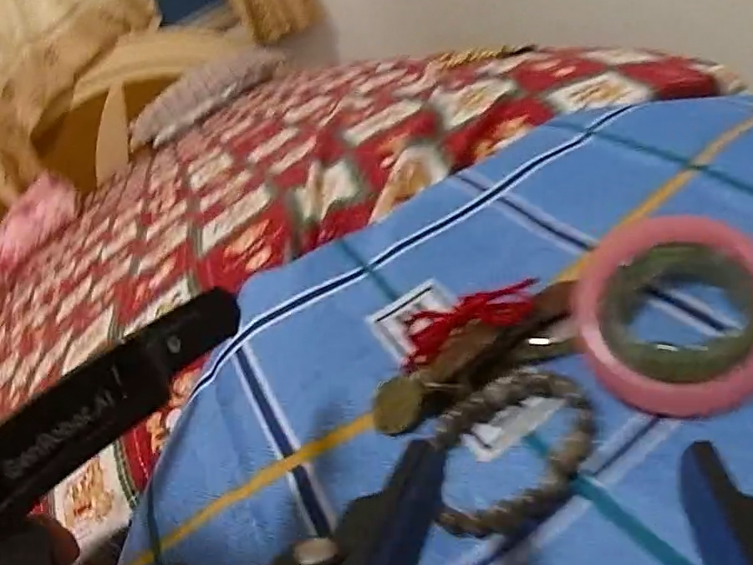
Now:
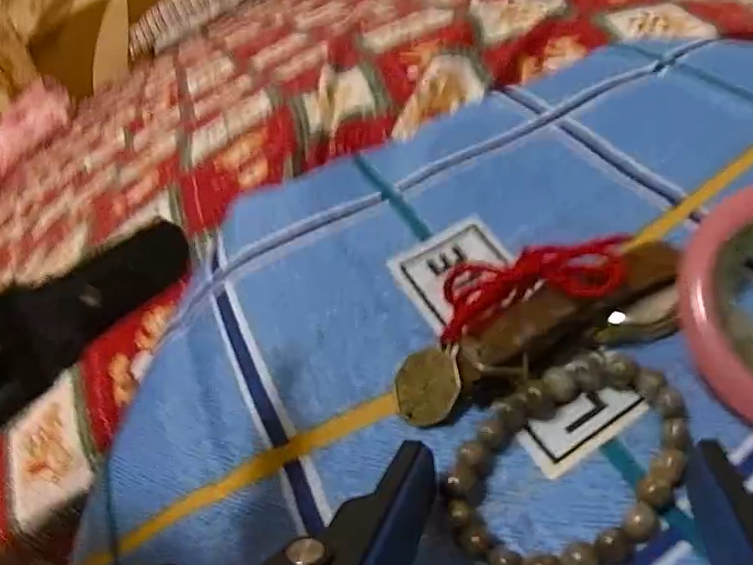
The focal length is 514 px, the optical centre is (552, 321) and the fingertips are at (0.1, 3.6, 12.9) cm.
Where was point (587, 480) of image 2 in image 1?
[512, 460]
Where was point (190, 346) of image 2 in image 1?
[217, 393]
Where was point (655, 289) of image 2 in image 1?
[562, 316]
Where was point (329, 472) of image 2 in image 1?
[328, 475]
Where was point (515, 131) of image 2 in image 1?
[465, 208]
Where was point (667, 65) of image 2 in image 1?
[589, 135]
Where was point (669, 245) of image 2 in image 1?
[576, 282]
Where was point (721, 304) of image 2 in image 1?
[608, 319]
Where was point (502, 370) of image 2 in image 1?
[446, 386]
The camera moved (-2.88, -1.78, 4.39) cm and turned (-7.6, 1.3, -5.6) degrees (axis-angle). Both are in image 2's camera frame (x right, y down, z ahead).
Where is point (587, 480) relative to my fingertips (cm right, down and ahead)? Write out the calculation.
Same point in image 1: (512, 460)
Lens distortion: small
With the camera's turn undone = (512, 460) rotated by (7.6, -1.3, 5.6) degrees = (492, 384)
Shift in y = 384 − 480 = -96 px
Pixels from centre = 384 − 321 = 63 px
Depth = (focal length × move down − pixels from centre × move ahead) ÷ shift = (514 × (-1.78) − 63 × 4.39) ÷ (-96) = (-914.92 − 276.57) ÷ (-96) = -1191.49 ÷ (-96) = 12.4 cm
Right of the camera ≈ 0.9 cm
Down from the camera ≈ 4.0 cm
Offset = (right, down, depth) − fingertips = (0.9, 4.0, 12.4) − (0.1, 3.6, 12.9) = (0.8, 0.4, -0.5) cm
Would the fingertips close on that exact spot? yes
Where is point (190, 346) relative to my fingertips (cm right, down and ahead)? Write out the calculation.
Same point in image 1: (217, 393)
Lens distortion: large, but it has little effect on this depth
With the camera's turn undone = (217, 393) rotated by (7.6, -1.3, 5.6) degrees = (200, 291)
Shift in y = 291 − 346 = -55 px
Pixels from centre = 291 − 321 = -30 px
Depth = (focal length × move down − pixels from centre × move ahead) ÷ shift = (514 × (-1.78) − (-30) × 4.39) ÷ (-55) = (-914.92 − (-131.7)) ÷ (-55) = -783.22 ÷ (-55) = 14.2 cm
Right of the camera ≈ -12.3 cm
Down from the camera ≈ 0.8 cm
Offset = (right, down, depth) − fingertips = (-12.3, 0.8, 14.2) − (0.1, 3.6, 12.9) = (-12.4, -2.8, 1.3) cm
Would the fingertips close on that exact spot? no
